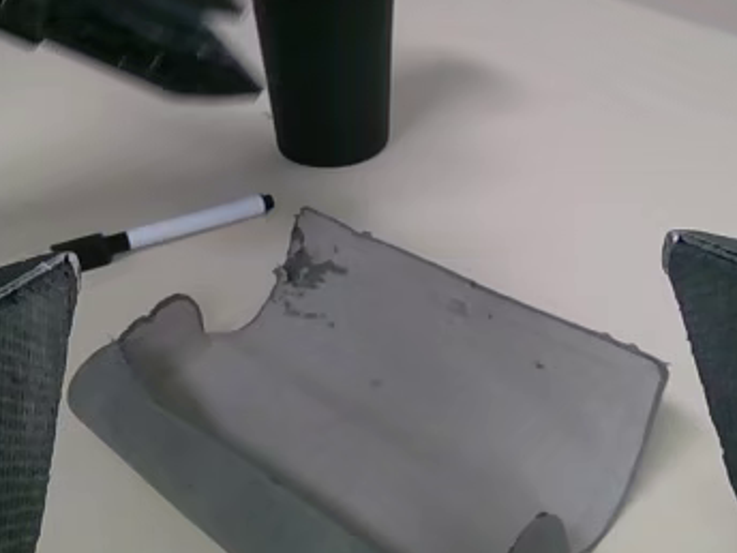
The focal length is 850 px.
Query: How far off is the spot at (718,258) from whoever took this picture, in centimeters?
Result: 9.3 centimeters
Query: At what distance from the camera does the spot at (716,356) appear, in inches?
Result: 3.7 inches
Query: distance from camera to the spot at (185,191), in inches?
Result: 16.2 inches
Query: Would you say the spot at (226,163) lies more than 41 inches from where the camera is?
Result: No
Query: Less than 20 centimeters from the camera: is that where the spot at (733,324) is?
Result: Yes
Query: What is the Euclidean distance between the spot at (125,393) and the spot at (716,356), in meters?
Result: 0.200 meters
